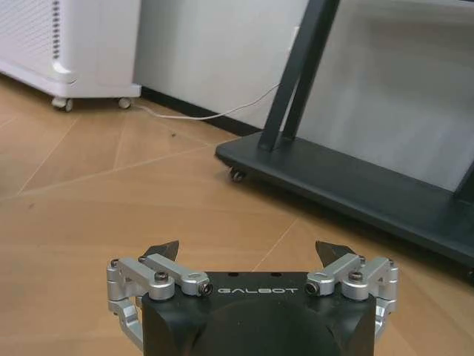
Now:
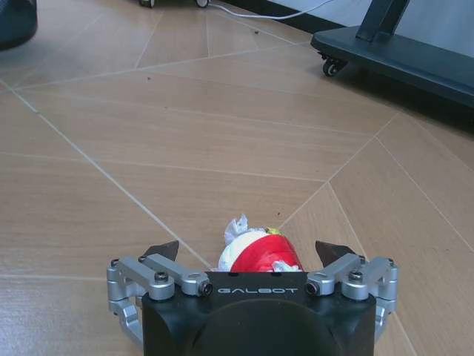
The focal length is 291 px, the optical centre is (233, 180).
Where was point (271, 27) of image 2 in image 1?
[190, 128]
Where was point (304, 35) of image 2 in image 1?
[221, 134]
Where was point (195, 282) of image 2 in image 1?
moved
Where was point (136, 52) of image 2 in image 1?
[30, 169]
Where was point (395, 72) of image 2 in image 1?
[287, 183]
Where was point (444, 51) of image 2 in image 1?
[336, 154]
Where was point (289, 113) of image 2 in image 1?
[184, 234]
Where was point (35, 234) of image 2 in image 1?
out of view
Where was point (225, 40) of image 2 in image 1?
[138, 146]
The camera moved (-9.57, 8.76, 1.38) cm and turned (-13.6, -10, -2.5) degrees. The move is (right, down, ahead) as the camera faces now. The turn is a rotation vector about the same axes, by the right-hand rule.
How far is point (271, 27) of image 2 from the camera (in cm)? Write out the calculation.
In image 1: (190, 128)
Lens distortion: small
With the camera's turn undone = (190, 128) rotated by (13.6, 10, 2.5) degrees = (244, 52)
Shift in x = 244 - 271 = -27 px
Pixels from centre = 244 - 233 = 11 px
Depth = (focal length * move right - pixels from centre * move ahead) / shift = (291 * (-9.57) - 11 * 1.38) / (-27) = (-2784.87 - 15.18) / (-27) = -2800.05 / (-27) = 103.7 cm
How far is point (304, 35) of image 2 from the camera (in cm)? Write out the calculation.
In image 1: (221, 134)
Lens distortion: small
With the camera's turn undone = (221, 134) rotated by (13.6, 10, 2.5) degrees = (277, 59)
Shift in x = 277 - 304 = -27 px
Pixels from centre = 277 - 233 = 44 px
Depth = (focal length * move right - pixels from centre * move ahead) / shift = (291 * (-9.57) - 44 * 1.38) / (-27) = (-2784.87 - 60.72) / (-27) = -2845.59 / (-27) = 105.4 cm
